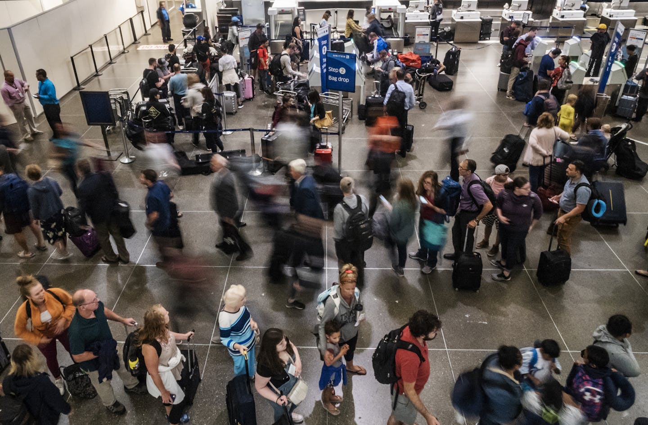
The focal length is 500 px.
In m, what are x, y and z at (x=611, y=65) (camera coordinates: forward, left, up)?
(11.66, -6.69, 3.43)

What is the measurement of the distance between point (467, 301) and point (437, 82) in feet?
30.1

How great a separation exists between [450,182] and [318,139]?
372 cm

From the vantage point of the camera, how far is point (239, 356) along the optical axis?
4707 mm

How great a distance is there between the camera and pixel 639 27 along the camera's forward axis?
20734 mm

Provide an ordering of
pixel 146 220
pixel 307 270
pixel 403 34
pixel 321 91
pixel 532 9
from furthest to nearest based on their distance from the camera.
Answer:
pixel 532 9 > pixel 403 34 > pixel 321 91 > pixel 146 220 > pixel 307 270

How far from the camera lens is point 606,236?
25.3ft

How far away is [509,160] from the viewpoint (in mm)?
9461

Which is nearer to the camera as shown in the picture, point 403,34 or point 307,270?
point 307,270

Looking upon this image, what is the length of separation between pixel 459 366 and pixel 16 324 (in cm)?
448

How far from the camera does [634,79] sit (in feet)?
39.2

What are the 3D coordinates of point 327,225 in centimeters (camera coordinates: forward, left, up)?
(802, -5, -21)

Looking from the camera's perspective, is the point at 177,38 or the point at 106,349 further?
the point at 177,38

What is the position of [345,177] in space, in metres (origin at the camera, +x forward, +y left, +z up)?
(5.92, -0.26, 0.41)

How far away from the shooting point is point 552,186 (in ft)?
26.7

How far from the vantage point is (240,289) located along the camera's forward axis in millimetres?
4508

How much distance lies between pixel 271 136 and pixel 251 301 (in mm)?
3986

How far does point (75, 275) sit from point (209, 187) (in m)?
2.96

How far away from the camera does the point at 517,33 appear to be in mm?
14938

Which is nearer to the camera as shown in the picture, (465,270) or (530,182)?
(465,270)

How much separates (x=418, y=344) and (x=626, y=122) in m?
10.5

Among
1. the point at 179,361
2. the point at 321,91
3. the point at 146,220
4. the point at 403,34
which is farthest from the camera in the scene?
the point at 403,34

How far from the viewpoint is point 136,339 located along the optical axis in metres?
4.48
